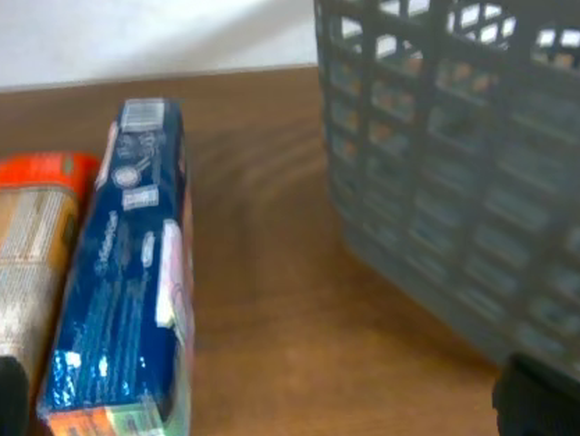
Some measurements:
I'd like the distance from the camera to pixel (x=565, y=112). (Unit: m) about 0.154 m
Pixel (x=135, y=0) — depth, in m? about 0.520 m
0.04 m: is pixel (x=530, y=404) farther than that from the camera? yes
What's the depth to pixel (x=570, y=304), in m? about 0.199 m
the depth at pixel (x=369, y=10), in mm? about 193 mm
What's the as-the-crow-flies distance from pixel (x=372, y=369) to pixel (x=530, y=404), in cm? about 19.0 cm
